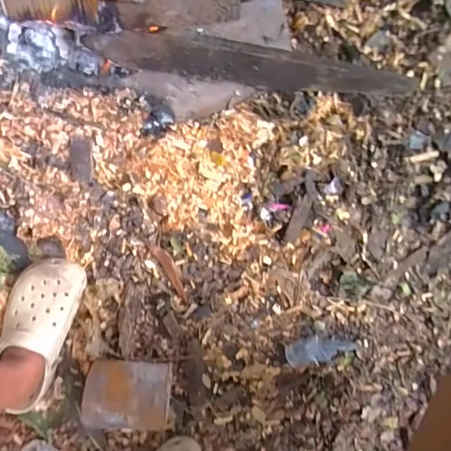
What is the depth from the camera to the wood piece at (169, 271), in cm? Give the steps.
Edge pixels: (150, 243), (186, 299)
Physical size parallel to the image plane ≈ 12.2 cm
Apparent size = √((186 − 150)² + (299 − 243)²) = 67 px
Focal length ≈ 370 px
Distance from the camera = focal length × physical size ÷ apparent size = 370 × 12.2 ÷ 67 = 67.4 cm
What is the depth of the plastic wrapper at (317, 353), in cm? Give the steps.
Edge pixels: (285, 358), (357, 344)
Physical size parallel to the image plane ≈ 14.5 cm
Apparent size = √((357 − 285)² + (358 − 344)²) = 73 px
Distance from the camera = focal length × physical size ÷ apparent size = 370 × 14.5 ÷ 73 = 73.5 cm
